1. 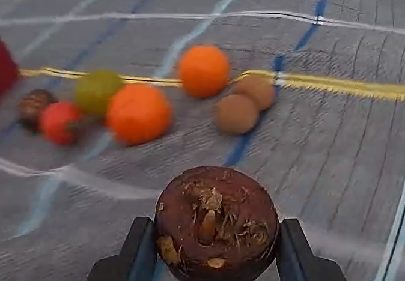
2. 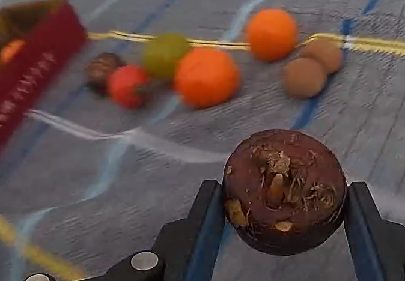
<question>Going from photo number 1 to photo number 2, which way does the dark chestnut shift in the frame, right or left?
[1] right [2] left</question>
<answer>[1]</answer>
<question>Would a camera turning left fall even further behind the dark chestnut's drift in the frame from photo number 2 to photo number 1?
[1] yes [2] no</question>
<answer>[2]</answer>
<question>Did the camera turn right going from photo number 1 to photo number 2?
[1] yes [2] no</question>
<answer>[2]</answer>
